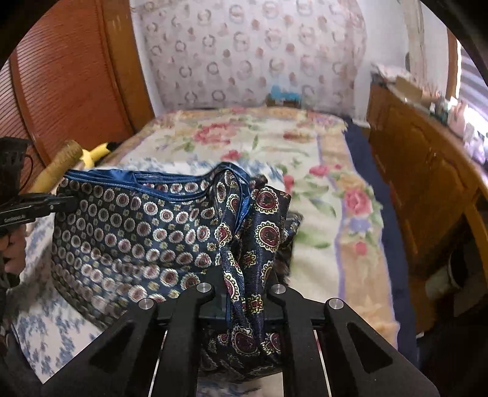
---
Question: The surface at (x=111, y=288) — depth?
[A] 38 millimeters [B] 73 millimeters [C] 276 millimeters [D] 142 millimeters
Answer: D

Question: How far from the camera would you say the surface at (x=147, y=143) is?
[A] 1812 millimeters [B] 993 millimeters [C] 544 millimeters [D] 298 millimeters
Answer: B

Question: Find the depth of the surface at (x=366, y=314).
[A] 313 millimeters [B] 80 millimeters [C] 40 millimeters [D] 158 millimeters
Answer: A

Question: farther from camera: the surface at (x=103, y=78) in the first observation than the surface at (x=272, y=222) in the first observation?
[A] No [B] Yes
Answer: B

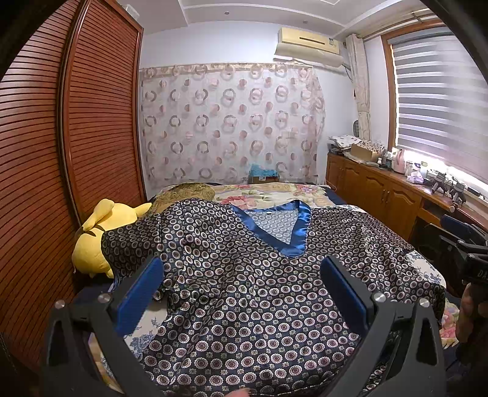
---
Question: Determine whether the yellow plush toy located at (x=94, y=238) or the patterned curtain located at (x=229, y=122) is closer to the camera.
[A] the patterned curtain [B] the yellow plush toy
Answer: B

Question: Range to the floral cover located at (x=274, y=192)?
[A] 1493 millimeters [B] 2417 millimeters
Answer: A

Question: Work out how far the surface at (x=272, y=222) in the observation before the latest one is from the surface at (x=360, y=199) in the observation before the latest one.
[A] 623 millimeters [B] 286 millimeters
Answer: A

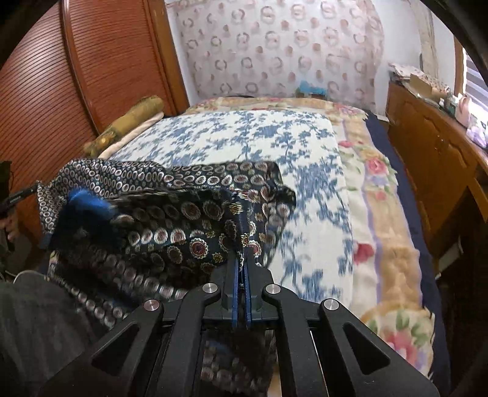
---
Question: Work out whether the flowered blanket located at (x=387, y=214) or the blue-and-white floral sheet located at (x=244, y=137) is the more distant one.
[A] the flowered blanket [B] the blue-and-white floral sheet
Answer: A

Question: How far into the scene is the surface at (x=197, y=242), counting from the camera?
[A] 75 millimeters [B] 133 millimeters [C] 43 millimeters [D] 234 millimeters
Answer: B

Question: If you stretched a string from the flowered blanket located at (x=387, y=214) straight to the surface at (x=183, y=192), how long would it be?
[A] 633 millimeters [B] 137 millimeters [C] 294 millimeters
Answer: A

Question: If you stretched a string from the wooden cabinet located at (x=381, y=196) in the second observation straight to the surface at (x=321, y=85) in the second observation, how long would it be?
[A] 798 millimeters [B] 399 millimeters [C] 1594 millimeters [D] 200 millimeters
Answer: C

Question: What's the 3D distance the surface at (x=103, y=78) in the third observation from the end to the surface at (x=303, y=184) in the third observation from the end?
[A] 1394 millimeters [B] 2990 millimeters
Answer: A

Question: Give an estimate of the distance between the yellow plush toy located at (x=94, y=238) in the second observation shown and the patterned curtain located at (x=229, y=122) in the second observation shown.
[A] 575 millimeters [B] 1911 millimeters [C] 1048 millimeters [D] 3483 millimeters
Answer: B

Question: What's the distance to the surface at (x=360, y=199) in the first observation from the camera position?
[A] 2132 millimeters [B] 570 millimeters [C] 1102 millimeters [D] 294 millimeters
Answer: B

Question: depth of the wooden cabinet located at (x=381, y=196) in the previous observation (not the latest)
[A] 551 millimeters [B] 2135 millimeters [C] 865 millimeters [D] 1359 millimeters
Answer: D

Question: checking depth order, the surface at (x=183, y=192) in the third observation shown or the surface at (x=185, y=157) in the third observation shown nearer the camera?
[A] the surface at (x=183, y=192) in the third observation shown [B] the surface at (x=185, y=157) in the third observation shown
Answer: A

